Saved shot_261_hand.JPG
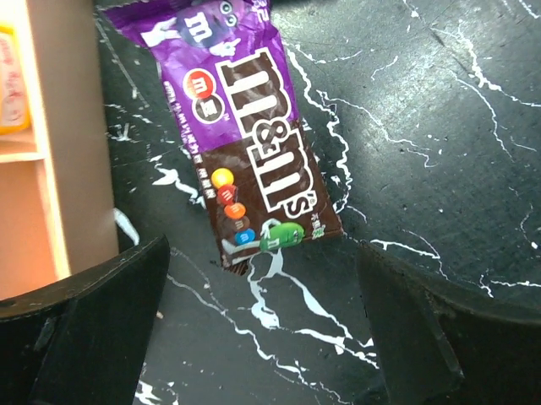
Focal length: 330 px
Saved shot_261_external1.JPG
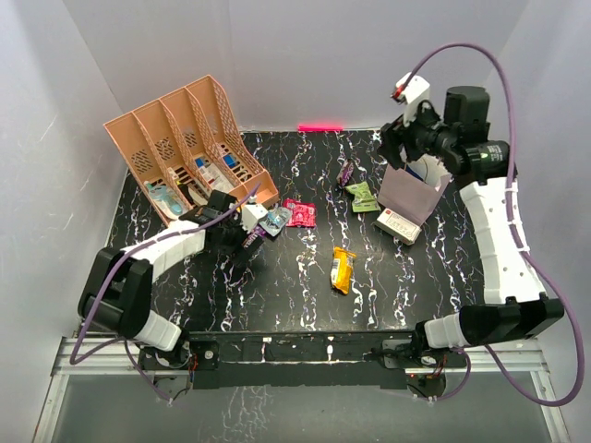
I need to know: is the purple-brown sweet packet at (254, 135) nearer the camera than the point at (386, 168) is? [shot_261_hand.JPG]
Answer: Yes.
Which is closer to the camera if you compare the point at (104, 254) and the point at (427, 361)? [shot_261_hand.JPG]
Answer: The point at (427, 361).
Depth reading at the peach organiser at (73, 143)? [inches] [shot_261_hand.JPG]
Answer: 5.2 inches.
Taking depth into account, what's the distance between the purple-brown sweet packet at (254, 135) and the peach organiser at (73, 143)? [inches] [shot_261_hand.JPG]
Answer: 2.9 inches.
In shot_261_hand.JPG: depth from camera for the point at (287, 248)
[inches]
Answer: 6.8 inches.
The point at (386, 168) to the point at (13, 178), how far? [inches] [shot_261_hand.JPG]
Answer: 6.5 inches.
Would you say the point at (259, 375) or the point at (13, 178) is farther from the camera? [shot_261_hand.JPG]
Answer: The point at (259, 375).
